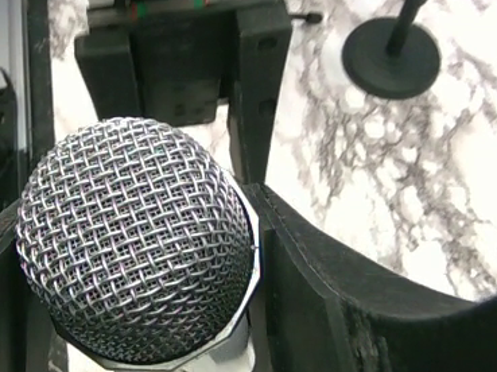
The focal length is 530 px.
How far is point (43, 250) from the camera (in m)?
0.09
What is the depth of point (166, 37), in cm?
21.1
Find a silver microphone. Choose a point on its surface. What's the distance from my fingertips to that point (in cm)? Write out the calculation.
Where the fingertips would meet: pixel (154, 195), depth: about 14.9 cm
Silver microphone: pixel (138, 233), depth: about 8.7 cm
Forward = object depth - fingertip depth = 8.7 - 14.9 = -6.2 cm
Right of the fingertips: about 0.0 cm
Down from the fingertips: about -0.2 cm
Straight-line distance = sqrt(forward^2 + right^2 + down^2) = sqrt((-6.2)^2 + 0.0^2 + (-0.2)^2) = 6.2 cm
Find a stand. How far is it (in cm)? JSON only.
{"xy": [392, 58], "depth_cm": 60.1}
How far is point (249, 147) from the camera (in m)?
0.23
